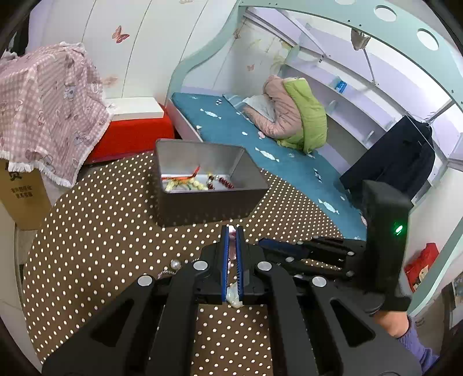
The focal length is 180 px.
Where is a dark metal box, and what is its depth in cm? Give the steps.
Pixel: (176, 157)
Edge pixels: (207, 143), (213, 221)
Span in pixels = √((213 − 207)² + (221 − 143)²) = 78 px
Actual span ≈ 11.4 cm
Depth = focal length × actual span ÷ span in pixels = 180 × 11.4 ÷ 78 = 26.3 cm
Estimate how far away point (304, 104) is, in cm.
117.1
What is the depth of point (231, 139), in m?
1.054
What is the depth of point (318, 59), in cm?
132.9
